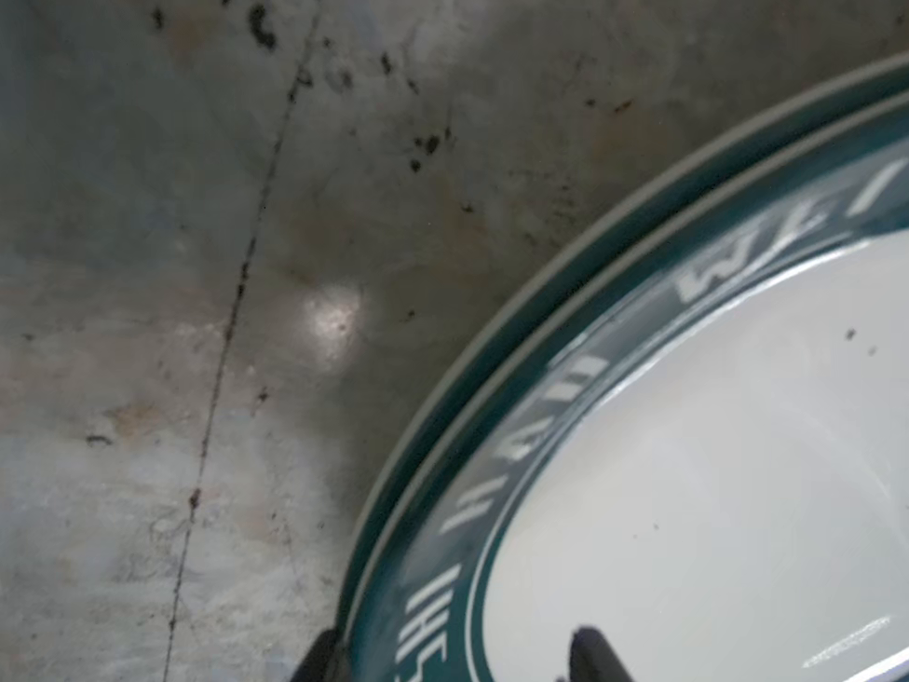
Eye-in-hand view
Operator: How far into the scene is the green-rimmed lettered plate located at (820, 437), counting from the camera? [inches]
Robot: 4.8
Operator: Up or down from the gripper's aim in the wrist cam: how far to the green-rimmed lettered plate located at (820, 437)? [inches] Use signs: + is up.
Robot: +0.4
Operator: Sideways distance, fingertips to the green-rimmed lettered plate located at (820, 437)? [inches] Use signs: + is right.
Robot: +2.8
